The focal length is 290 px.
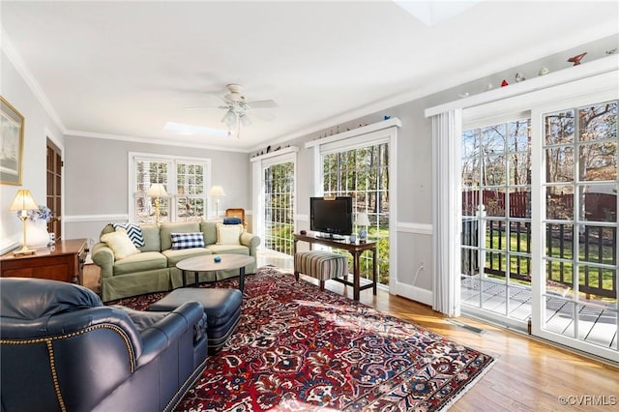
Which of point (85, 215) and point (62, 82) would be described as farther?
point (85, 215)

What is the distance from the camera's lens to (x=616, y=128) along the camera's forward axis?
2.29 m

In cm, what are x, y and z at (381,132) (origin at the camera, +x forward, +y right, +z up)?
(394, 97, 99)

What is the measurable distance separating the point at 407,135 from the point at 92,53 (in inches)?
133

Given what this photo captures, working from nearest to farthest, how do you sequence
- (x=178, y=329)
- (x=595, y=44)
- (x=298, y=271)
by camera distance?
(x=178, y=329) → (x=595, y=44) → (x=298, y=271)

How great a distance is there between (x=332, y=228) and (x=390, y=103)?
1873 mm

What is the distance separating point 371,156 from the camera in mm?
4273

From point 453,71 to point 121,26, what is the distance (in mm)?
2992

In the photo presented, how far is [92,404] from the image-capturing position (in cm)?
109

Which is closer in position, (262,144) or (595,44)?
(595,44)

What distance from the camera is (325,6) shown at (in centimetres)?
201

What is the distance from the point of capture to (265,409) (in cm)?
173

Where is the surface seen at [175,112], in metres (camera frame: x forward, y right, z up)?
(4.37, -1.99, 1.39)

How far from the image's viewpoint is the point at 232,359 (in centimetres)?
226

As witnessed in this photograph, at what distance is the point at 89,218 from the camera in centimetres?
573

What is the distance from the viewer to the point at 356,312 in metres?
3.18

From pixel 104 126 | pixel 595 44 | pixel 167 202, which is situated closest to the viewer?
pixel 595 44

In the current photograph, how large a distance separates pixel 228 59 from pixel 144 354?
247 cm

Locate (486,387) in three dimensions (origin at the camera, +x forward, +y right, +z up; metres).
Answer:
(1.96, 1.18, -1.21)

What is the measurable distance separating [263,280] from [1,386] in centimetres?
336

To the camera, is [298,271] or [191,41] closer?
[191,41]

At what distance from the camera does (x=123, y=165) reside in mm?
6023

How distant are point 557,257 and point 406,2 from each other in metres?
2.46
